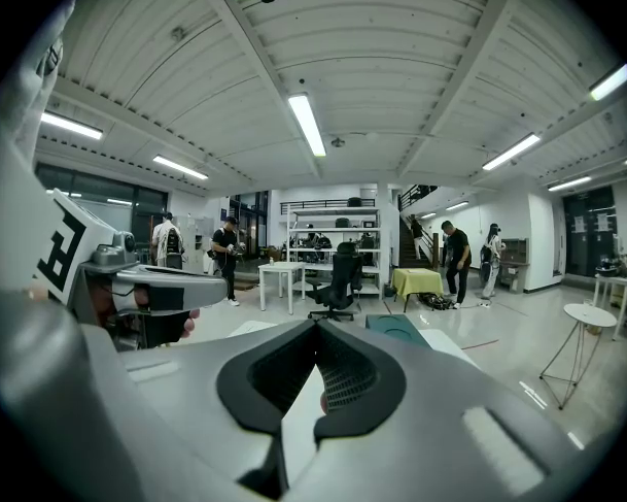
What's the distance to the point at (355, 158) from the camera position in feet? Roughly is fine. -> ~9 ft.
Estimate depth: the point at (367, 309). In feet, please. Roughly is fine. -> ~8 ft.
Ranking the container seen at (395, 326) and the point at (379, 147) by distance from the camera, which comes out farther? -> The point at (379, 147).
